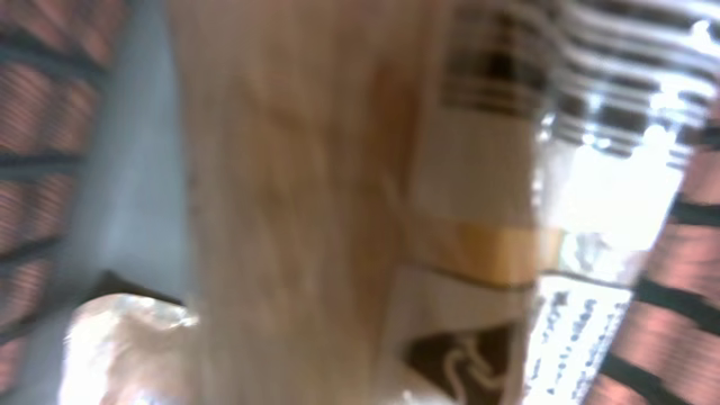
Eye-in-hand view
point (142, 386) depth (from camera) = 18 cm.
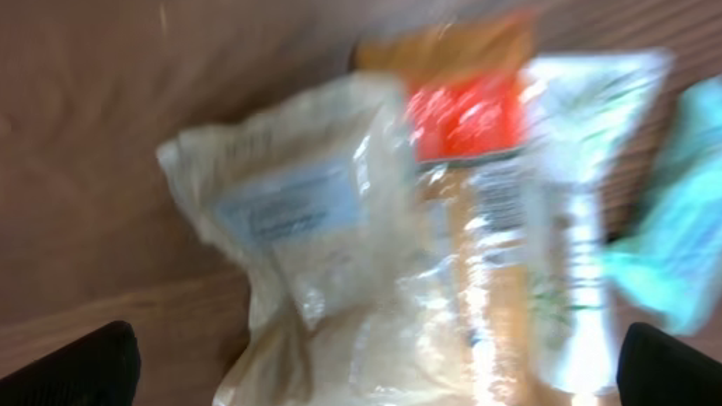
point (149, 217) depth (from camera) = 28 cm.
